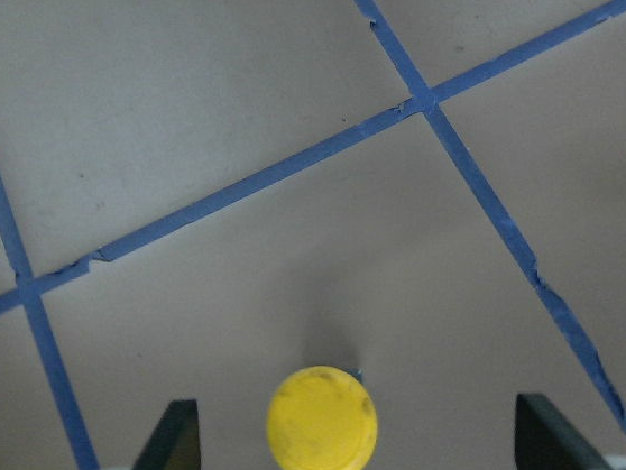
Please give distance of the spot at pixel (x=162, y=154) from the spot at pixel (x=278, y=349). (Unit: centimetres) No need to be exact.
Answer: ~13 centimetres
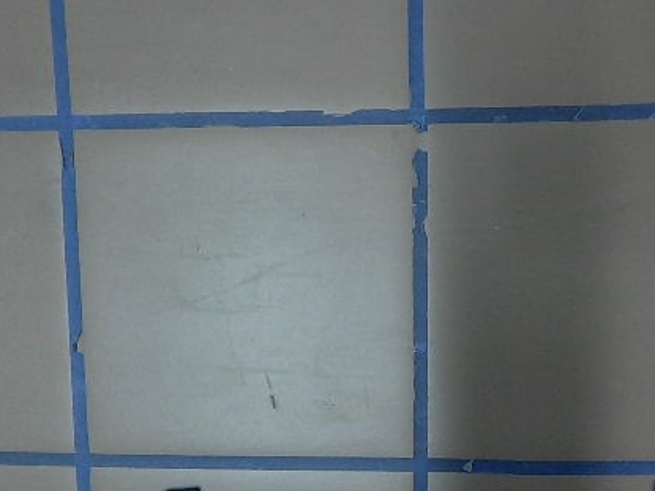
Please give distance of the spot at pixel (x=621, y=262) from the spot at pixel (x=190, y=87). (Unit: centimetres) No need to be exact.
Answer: ~30 centimetres
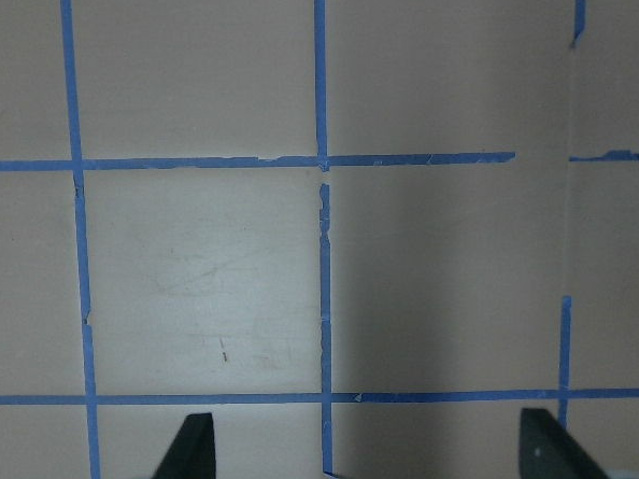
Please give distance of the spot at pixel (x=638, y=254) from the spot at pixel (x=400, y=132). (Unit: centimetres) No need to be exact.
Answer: ~26 centimetres
